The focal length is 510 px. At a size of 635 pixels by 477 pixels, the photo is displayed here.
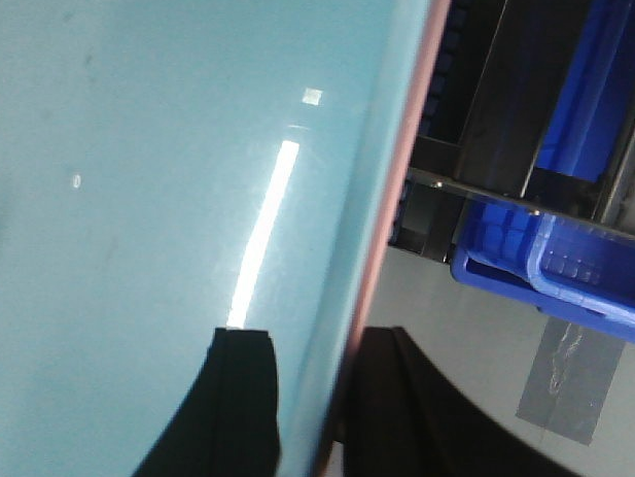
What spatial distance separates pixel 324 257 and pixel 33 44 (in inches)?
5.45

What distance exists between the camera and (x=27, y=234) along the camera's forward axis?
0.202 meters

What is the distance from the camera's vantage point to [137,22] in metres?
0.186

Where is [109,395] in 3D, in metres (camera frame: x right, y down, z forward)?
(-0.078, 0.059, 0.195)

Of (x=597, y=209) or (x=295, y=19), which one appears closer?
(x=295, y=19)

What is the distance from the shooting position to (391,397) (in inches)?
3.61

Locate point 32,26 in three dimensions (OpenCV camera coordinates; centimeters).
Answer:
(-10.9, -8.1, 19.3)

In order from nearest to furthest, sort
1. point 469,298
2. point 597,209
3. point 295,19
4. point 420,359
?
point 420,359 < point 295,19 < point 597,209 < point 469,298

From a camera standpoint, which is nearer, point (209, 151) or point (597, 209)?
point (209, 151)

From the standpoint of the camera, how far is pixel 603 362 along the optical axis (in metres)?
0.966

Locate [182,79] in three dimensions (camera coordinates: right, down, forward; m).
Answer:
(-0.050, -0.058, 0.186)

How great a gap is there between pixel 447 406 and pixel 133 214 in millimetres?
145

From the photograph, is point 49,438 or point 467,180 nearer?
point 49,438

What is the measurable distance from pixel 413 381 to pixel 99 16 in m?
0.175

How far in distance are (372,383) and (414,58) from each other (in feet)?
0.234

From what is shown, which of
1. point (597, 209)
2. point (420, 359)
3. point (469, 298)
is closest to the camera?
point (420, 359)

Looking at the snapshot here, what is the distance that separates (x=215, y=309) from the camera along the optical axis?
0.191m

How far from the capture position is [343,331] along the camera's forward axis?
108 mm

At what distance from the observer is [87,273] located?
0.643 ft

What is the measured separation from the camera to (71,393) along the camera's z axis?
0.196m

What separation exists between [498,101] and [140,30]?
0.185 metres

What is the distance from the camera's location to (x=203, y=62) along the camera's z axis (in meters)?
0.185

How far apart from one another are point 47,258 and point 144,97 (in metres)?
0.073
